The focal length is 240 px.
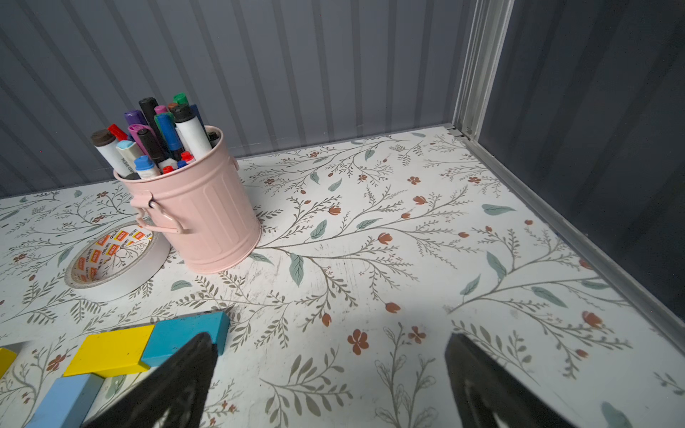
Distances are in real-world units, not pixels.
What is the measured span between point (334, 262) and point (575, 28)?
1.180 feet

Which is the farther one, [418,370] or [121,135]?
[121,135]

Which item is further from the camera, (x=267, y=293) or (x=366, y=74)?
(x=366, y=74)

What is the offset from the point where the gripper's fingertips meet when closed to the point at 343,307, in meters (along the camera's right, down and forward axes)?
(0.010, 0.032, 0.123)

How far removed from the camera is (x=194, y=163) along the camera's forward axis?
195mm

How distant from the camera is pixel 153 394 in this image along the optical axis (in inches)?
2.58

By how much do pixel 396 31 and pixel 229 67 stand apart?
0.270 m

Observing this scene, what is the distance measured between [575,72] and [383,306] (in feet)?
1.074

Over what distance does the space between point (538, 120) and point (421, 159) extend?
0.153 meters

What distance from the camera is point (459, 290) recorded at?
0.218 meters

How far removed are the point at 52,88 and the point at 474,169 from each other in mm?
672

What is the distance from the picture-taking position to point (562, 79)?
287 millimetres

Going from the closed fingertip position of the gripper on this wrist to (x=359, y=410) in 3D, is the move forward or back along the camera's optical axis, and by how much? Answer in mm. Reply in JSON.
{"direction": "forward", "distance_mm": 69}

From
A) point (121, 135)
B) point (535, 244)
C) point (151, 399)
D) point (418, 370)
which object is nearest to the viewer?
point (151, 399)

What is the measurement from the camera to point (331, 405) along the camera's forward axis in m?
0.168

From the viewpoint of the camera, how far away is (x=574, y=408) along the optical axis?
6.01 inches

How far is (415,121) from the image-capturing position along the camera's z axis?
0.462 metres

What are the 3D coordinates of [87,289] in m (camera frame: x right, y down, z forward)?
(-0.244, 0.075, 0.239)

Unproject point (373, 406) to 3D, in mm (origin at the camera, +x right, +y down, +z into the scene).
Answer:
(29, 126, 165)

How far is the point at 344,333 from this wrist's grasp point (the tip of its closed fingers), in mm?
117

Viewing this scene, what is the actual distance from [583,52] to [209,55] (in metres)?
0.482

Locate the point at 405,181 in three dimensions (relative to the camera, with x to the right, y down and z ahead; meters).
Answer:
(0.105, -0.039, 0.345)

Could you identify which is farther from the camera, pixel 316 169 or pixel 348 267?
pixel 316 169

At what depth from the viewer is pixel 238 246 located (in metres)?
0.255

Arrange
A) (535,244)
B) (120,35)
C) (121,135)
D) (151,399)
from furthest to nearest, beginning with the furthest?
(120,35) > (535,244) > (121,135) > (151,399)

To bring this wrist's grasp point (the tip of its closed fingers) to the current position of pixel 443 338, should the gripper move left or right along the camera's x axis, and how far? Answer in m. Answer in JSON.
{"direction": "right", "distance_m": 0.088}

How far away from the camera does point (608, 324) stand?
18.5 centimetres
